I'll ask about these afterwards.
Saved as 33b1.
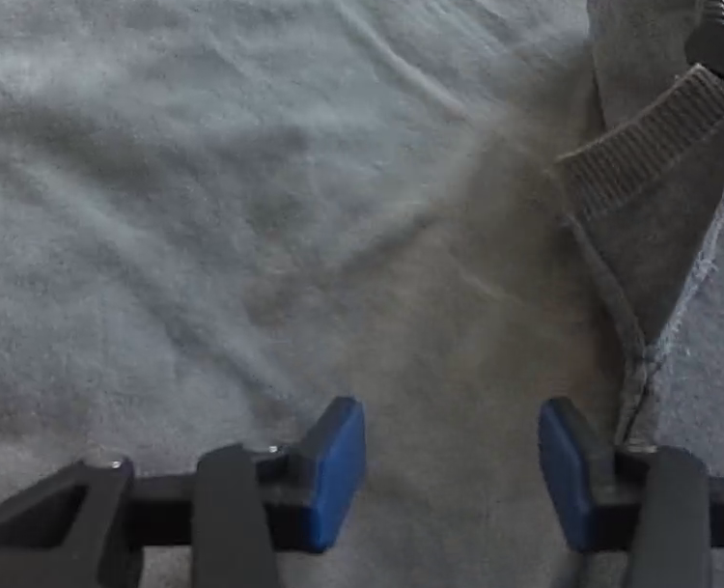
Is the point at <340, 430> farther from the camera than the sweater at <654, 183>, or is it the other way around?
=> the sweater at <654, 183>
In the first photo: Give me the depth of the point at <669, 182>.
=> 19.2 centimetres
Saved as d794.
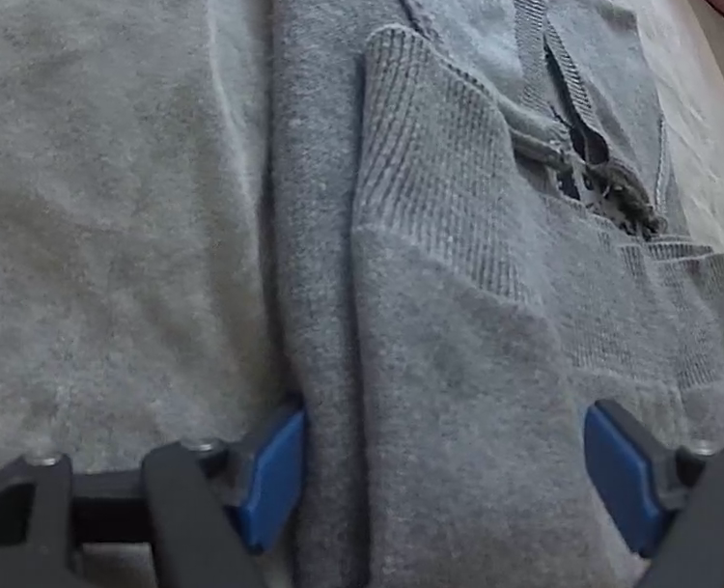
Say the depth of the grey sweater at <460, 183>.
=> 18.9 centimetres
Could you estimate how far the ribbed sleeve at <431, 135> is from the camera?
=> 18.6 centimetres
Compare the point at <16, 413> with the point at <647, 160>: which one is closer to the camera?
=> the point at <16, 413>
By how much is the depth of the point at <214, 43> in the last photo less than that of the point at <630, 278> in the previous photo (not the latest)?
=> 4.1 centimetres
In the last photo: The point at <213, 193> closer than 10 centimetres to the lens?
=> no
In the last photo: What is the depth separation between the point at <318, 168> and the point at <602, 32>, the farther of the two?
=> 23.6 centimetres
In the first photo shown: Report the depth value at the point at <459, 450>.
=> 17.7 centimetres
